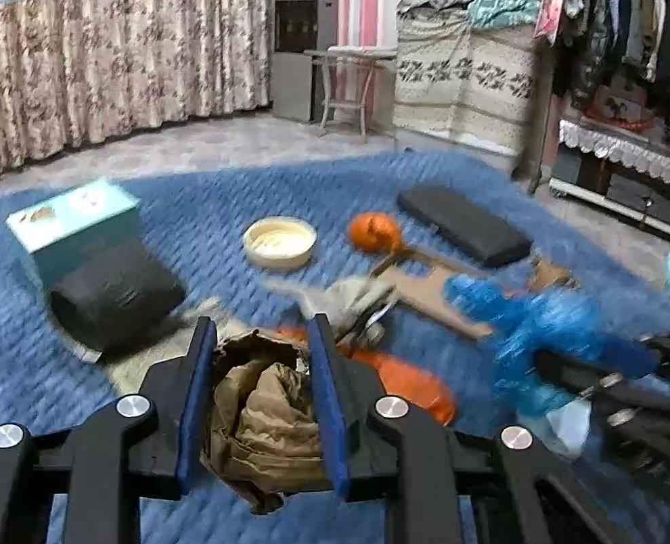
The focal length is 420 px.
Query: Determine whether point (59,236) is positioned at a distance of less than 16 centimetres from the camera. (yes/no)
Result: No.
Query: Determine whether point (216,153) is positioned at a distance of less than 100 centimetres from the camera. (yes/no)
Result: No.
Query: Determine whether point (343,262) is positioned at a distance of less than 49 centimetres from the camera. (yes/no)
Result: Yes.
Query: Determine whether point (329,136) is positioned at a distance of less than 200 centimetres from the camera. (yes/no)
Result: No.
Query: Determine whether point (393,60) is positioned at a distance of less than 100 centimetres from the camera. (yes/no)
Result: No.
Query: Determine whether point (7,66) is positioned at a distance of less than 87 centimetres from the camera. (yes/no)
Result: No.
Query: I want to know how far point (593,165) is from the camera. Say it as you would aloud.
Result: One hundred eighty-six centimetres.
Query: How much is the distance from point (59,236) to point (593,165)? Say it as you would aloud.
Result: Two hundred thirty centimetres.
